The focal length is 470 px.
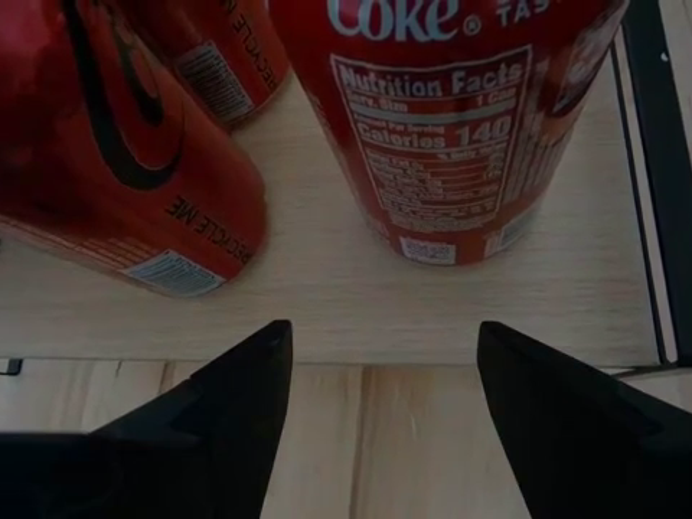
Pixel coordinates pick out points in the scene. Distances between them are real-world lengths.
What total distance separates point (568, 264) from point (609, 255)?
0.52 inches

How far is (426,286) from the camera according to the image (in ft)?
0.555

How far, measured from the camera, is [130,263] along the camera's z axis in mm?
131

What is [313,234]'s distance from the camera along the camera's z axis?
18.5 centimetres

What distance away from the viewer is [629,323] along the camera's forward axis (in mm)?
149

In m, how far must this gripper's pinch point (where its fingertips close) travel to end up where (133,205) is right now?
0.070

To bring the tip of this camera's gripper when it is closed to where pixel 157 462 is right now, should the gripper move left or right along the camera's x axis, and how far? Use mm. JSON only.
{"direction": "left", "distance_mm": 29}

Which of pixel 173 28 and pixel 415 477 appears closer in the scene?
pixel 173 28

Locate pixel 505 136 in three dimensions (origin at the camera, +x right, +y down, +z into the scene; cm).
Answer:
(2.9, -2.3, 8.6)

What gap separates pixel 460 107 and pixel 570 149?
0.117 m

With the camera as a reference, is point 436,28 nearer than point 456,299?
Yes

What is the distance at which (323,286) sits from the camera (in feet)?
0.582

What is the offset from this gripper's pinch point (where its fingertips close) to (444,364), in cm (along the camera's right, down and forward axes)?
(2.3, 1.5, 4.9)

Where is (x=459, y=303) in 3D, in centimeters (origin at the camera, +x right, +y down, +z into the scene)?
(4.0, 1.6, 16.4)

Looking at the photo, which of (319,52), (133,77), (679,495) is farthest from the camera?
(133,77)

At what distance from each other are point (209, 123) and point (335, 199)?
0.062 meters

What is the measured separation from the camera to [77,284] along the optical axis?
0.201 metres

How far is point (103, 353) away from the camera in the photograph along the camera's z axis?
7.41 inches

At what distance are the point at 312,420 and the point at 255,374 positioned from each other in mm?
246

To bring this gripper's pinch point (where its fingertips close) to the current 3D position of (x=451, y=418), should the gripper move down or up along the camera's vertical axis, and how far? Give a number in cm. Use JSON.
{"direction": "down", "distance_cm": 7.9}

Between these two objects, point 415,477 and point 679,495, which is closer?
point 679,495

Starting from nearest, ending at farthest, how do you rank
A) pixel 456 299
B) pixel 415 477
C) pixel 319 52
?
pixel 319 52
pixel 456 299
pixel 415 477

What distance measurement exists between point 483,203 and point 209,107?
119 mm

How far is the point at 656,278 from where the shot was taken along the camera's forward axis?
12.9cm

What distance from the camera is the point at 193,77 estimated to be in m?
0.165

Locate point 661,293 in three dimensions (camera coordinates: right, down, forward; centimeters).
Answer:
(8.6, 0.9, 12.7)
